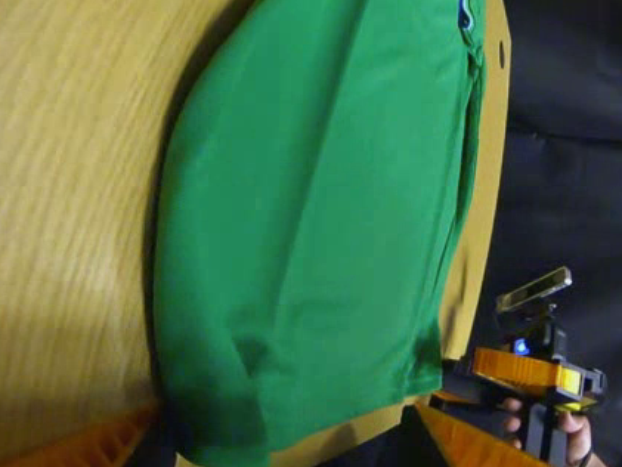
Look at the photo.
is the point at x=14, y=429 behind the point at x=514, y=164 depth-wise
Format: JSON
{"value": false}
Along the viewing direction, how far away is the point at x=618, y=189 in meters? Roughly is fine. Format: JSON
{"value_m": 1.08}
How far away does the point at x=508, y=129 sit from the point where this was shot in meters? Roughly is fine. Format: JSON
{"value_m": 1.17}
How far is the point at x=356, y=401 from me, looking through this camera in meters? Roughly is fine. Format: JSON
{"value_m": 0.25}
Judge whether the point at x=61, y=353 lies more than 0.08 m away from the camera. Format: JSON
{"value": true}
